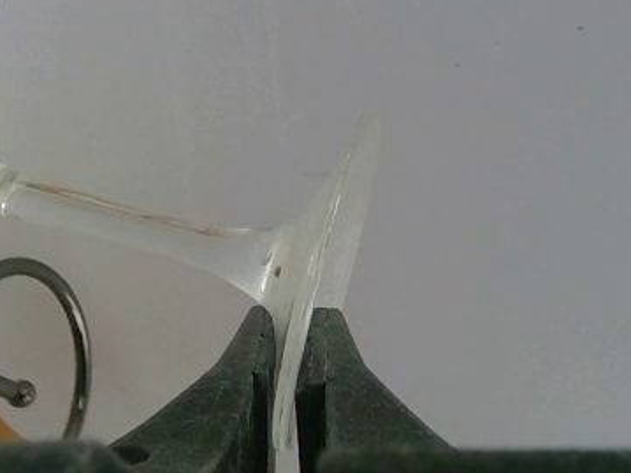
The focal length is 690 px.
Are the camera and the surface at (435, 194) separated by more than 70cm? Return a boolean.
false
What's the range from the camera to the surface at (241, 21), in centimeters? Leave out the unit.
39.2
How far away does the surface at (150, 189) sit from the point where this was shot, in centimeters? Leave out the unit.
43.9
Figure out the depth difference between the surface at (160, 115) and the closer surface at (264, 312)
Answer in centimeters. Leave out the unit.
29.0
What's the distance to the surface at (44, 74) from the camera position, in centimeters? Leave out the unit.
43.4
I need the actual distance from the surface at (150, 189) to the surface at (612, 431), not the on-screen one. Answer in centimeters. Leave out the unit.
31.8
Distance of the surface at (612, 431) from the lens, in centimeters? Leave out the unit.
40.8
